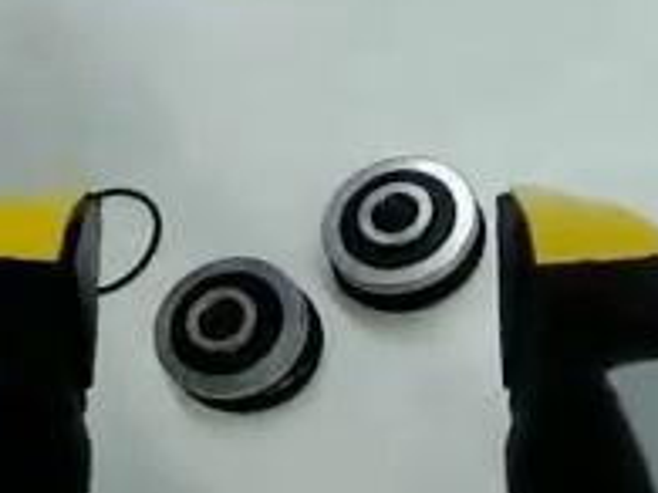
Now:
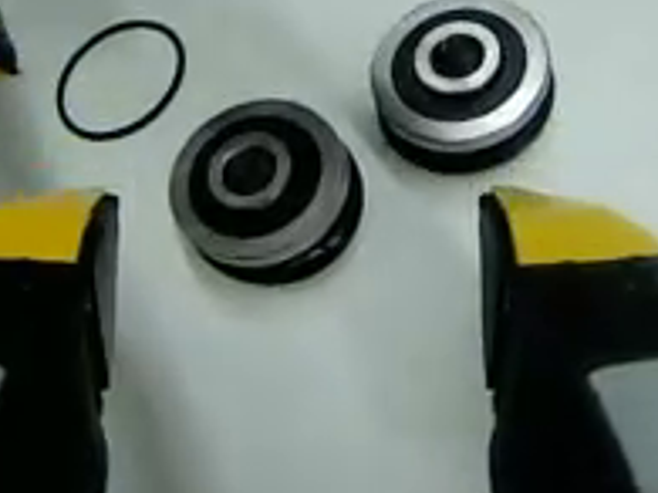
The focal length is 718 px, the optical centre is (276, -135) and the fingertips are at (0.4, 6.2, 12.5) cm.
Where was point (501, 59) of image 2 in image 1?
[433, 212]
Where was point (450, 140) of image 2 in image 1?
[394, 283]
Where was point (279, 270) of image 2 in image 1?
[253, 399]
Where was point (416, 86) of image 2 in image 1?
[361, 240]
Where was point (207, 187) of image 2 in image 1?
[186, 334]
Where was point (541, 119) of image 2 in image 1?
[473, 260]
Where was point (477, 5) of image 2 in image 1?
[412, 165]
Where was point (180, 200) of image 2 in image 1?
[163, 347]
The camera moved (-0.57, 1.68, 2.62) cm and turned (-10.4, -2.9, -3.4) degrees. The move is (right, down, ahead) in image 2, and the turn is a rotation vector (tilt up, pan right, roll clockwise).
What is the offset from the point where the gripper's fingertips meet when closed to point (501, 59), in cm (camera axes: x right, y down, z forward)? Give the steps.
Match in image 1: (433, 212)
Lens distortion: noticeable, but triangulation still works here
Without the rotation = (433, 212) rotated by (10.4, 2.9, 3.4) degrees = (444, 75)
Disparity in x = 444 − 501 = -57 px
Pixels from centre = 444 − 276 = 168 px
Depth = (focal length × move right − pixels from centre × move ahead) / disparity = (718 × (-0.57) − 168 × 2.62) / (-57) = (-409.26 − 440.16) / (-57) = -849.42 / (-57) = 14.9 cm
Right of the camera ≈ 5.0 cm
Down from the camera ≈ 4.3 cm
Offset = (right, down, depth) − fingertips = (5.0, 4.3, 14.9) − (0.4, 6.2, 12.5) = (4.6, -1.9, 2.4) cm
Between the fingers? no
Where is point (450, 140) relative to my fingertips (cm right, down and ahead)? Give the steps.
Match in image 1: (394, 283)
Lens distortion: noticeable, but triangulation still works here
Without the rotation = (394, 283) rotated by (10.4, 2.9, 3.4) degrees = (401, 133)
Disparity in x = 401 − 450 = -49 px
Pixels from centre = 401 − 276 = 125 px
Depth = (focal length × move right − pixels from centre × move ahead) / disparity = (718 × (-0.57) − 125 × 2.62) / (-49) = (-409.26 − 327.5) / (-49) = -736.76 / (-49) = 15.0 cm
Right of the camera ≈ 3.9 cm
Down from the camera ≈ 6.2 cm
Offset = (right, down, depth) − fingertips = (3.9, 6.2, 15.0) − (0.4, 6.2, 12.5) = (3.5, 0.0, 2.5) cm
Between the fingers? no
